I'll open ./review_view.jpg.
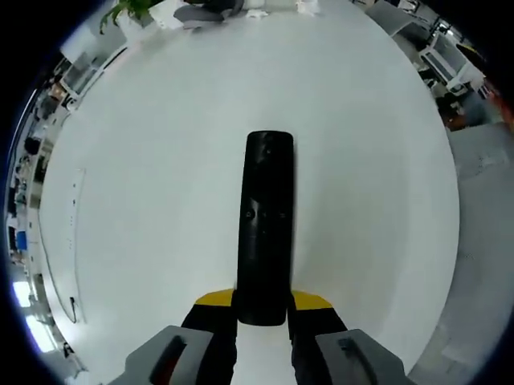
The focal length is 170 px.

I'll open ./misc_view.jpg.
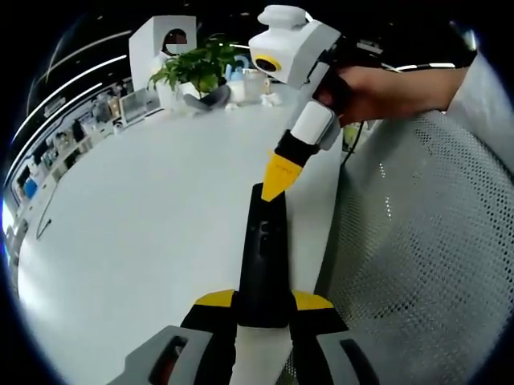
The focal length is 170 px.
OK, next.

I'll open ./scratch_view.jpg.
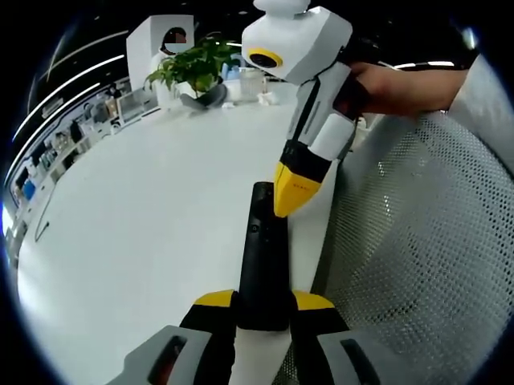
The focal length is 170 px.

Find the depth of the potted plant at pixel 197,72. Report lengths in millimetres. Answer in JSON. {"estimate_mm": 432}
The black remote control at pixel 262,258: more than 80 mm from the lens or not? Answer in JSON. {"estimate": true}
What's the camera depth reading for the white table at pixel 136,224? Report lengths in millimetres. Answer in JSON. {"estimate_mm": 171}
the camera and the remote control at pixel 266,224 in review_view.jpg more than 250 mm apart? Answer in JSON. {"estimate": false}
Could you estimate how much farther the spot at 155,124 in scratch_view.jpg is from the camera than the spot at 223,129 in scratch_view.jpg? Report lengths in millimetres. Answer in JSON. {"estimate_mm": 128}
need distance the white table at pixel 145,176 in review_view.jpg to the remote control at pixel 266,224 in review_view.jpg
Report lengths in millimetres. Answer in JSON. {"estimate_mm": 134}
